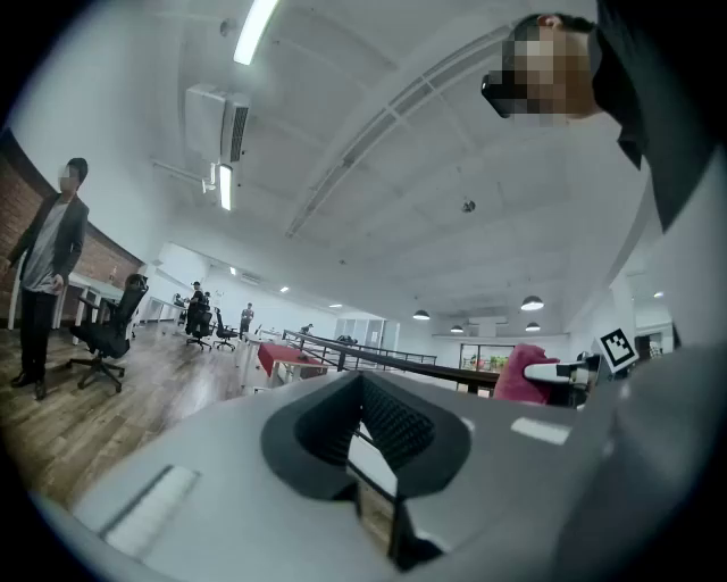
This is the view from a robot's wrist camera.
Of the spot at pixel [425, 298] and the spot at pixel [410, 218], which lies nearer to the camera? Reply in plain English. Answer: The closer one is the spot at pixel [410, 218].
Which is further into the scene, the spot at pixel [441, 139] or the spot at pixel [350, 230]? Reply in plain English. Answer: The spot at pixel [350, 230] is deeper.
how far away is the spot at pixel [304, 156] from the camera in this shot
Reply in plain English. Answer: Roughly 2.02 m from the viewpoint.
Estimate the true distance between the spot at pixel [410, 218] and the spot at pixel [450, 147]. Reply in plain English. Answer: approx 1.50 m
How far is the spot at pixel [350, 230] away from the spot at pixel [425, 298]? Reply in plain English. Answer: About 3.89 m, straight-line.
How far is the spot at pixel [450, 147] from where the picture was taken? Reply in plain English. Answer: Its depth is about 1.66 m.
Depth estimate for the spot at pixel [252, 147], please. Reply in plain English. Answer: Somewhere near 1.82 m.
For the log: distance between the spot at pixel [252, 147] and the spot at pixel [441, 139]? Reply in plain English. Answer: Straight line: 2.58 m.
